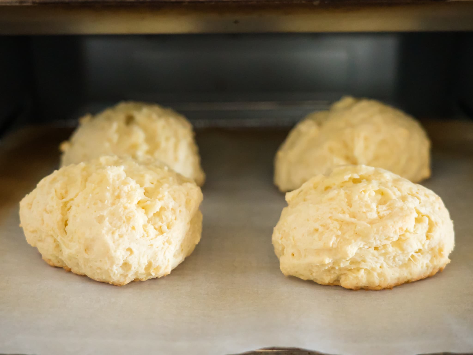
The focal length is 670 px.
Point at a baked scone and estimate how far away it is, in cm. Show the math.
Position in the image: (113, 219)
Endpoints: (20, 218), (201, 219)
Apparent size = sqrt((201 - 20)^2 + (219 - 218)^2) = 181 px
Actual size: about 7.3 cm
Depth = focal length * actual size / apparent size = 670 * 7.3 / 181 = 27.0 cm
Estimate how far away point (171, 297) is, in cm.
25.6
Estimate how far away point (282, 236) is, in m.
0.271
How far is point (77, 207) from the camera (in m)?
0.266
